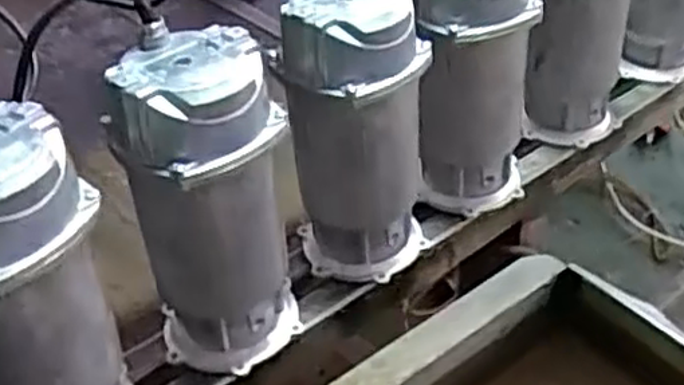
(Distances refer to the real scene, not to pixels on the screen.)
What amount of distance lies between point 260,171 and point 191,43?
0.120m

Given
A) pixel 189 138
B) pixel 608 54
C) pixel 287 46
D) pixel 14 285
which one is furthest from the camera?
pixel 608 54

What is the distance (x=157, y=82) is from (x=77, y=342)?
0.666 feet

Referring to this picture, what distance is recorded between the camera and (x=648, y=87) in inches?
46.54

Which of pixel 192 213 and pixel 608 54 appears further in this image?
pixel 608 54

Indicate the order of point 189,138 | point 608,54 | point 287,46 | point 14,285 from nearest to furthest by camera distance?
point 14,285 → point 189,138 → point 287,46 → point 608,54

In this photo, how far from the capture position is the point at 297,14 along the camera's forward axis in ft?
2.468

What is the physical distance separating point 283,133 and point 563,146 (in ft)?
1.537

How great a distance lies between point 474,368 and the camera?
0.895 metres

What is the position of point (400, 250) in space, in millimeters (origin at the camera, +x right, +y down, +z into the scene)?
(62, 61, 923)

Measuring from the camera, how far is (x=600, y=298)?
86.5 cm

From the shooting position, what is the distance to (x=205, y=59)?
2.275ft

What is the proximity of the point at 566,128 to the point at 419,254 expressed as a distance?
0.299 metres

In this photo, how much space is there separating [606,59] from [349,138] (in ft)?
1.304

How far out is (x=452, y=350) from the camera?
0.835 m

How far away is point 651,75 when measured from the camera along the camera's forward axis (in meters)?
1.173

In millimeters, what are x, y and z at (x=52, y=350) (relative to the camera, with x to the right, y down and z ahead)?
(-207, 113, 646)

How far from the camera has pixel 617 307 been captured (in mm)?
860

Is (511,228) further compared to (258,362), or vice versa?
(511,228)

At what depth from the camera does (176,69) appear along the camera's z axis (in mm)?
687

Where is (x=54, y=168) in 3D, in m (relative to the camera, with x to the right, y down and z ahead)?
(-0.199, -0.017, 0.614)

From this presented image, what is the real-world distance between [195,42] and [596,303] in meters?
0.472

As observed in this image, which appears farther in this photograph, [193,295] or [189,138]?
[193,295]
